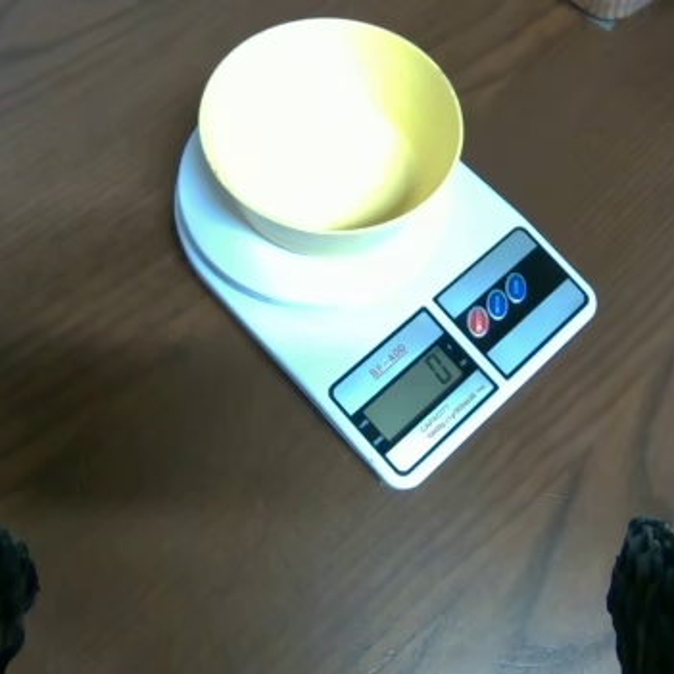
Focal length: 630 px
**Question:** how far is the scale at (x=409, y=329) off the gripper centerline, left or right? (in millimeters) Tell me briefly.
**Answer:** Should be 41 millimetres to the right.

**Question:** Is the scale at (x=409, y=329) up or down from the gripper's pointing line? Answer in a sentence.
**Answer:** Move down.

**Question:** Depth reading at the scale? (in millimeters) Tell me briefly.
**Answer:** 313 millimetres.

